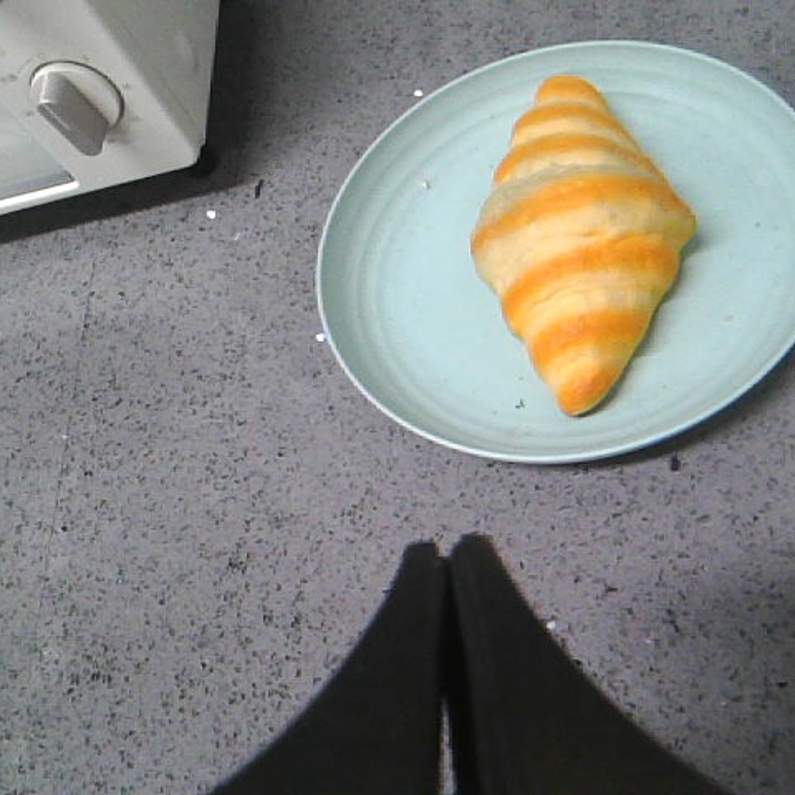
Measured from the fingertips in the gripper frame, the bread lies 2 inches to the right, 1 inch up and 8 inches forward.
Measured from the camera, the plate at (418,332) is 13 inches away.
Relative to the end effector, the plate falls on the left.
